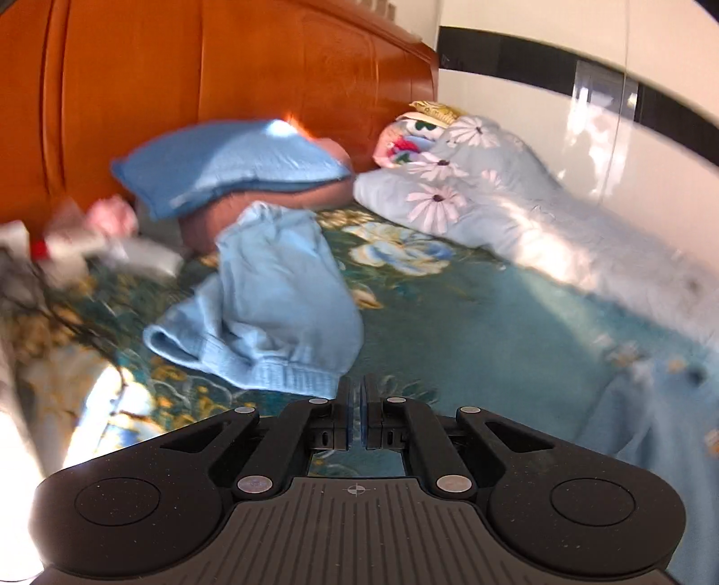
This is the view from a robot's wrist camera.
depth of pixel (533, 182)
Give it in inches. 42.1 in, roughly.
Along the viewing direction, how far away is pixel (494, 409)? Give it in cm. Pixel (494, 409) sits about 27.6 cm away.
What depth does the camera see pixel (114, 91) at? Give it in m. Close to 0.335 m.
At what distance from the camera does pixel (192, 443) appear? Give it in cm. Depth: 7.6 cm.
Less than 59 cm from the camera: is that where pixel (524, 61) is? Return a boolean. False
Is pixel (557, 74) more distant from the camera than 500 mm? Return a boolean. True
